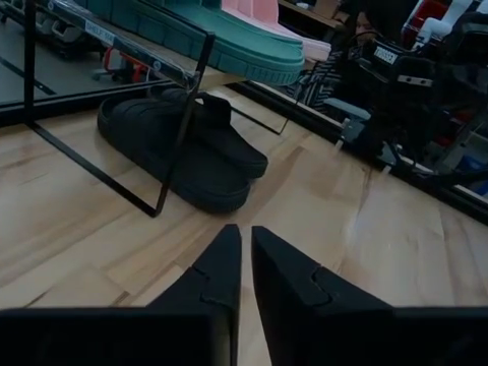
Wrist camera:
Q1. Does the hand have to go higher or lower in its camera image to point at the teal slide at [257, 55]?
A1. Up

Q2. How far from the tips of my gripper is the black slide at [137, 121]? In cm, please.
A2. Roughly 32.8 cm

Q3. The teal slide at [257, 55] is on the left or the right of the end effector?
A3. Right

